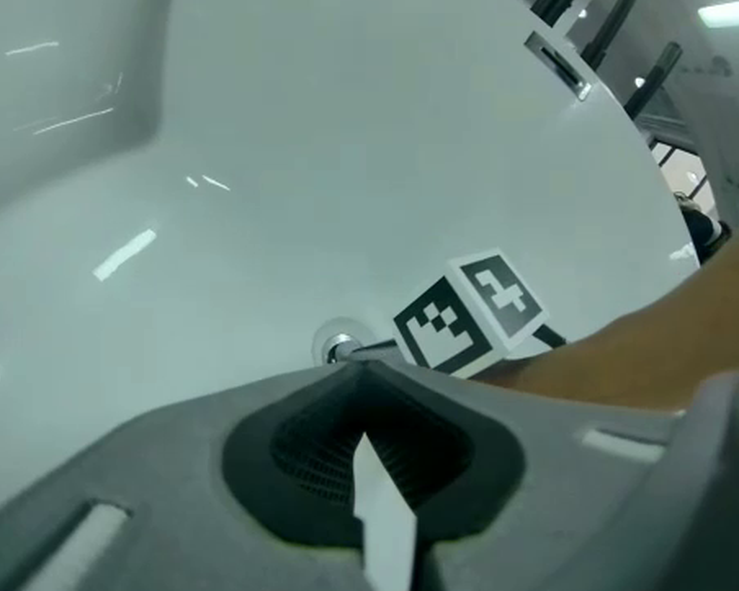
Depth to pixel column 345, row 203, please. [m]

0.364 m

camera to pixel column 165, row 172 distance pls
[m]

0.310 m

Determine the distance from pixel column 391, row 113 to pixel column 471, row 63. [m]

0.129 m

distance camera pixel column 200, row 46
[m]

0.222 m

